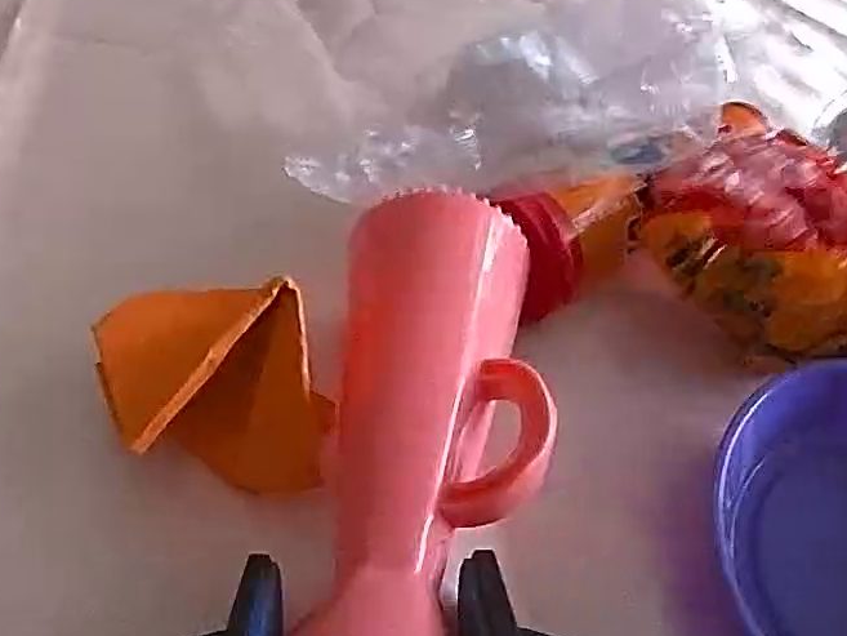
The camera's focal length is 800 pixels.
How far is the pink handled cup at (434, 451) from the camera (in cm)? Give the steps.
Actual size ≈ 3.2 cm
Opposite edges: (336, 435), (545, 470)
Size in pixels = √((545 - 336)² + (470 - 435)²) = 212 px
Distance = focal length × actual size / size in pixels = 800 × 3.2 / 212 = 12.1 cm
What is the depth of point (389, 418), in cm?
12.0
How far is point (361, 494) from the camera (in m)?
0.115
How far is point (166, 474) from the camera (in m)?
0.144
